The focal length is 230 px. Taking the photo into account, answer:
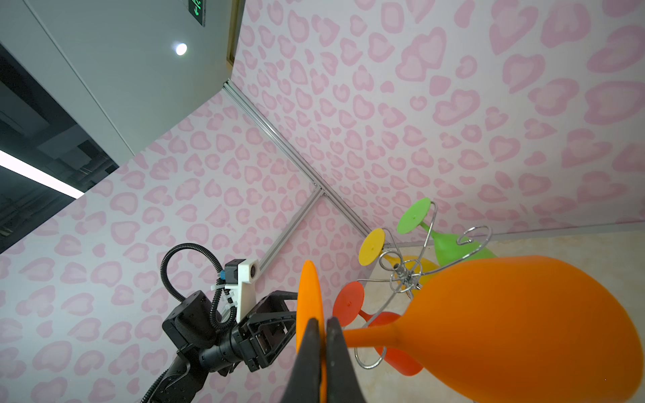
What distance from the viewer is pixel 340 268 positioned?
39.58 inches

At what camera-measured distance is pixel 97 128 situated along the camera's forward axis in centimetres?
208.5

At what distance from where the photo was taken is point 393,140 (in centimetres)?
67.1

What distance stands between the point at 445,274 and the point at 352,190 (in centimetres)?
81.6

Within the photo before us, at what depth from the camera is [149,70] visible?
6.599ft

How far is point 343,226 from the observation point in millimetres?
1053

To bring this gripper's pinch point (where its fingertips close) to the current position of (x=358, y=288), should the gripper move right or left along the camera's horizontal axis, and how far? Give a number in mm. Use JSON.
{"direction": "right", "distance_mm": 66}

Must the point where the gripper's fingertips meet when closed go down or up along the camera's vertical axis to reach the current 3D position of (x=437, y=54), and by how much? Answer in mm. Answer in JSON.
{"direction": "up", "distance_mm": 340}

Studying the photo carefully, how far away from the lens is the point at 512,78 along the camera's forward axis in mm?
423

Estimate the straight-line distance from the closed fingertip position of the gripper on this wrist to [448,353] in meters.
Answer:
0.072

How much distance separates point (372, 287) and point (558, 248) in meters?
0.560

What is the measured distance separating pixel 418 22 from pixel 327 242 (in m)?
0.765

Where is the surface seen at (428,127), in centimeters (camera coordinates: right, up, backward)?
(27.9, 18.3, -58.1)

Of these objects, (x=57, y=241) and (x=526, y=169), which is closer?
(x=526, y=169)

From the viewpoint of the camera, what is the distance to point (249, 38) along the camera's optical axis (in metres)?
0.721

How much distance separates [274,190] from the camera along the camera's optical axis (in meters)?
0.937

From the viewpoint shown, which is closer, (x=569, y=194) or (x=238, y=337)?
(x=238, y=337)

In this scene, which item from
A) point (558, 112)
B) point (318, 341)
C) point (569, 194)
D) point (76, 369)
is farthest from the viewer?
point (76, 369)

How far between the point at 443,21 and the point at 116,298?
1.048m

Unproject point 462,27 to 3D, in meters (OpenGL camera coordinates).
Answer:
(0.264, 0.305, -0.418)

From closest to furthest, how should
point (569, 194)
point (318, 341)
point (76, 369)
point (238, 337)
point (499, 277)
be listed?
point (318, 341) → point (499, 277) → point (238, 337) → point (569, 194) → point (76, 369)

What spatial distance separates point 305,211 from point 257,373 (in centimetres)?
57.2

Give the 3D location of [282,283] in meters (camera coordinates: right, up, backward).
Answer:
(-0.150, -0.296, -0.885)

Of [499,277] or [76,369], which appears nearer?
[499,277]

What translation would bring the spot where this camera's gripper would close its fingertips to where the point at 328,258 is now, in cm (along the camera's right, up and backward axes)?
(3.4, -17.9, -89.4)

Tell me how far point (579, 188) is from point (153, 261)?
1.124 m

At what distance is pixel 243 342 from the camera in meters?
0.322
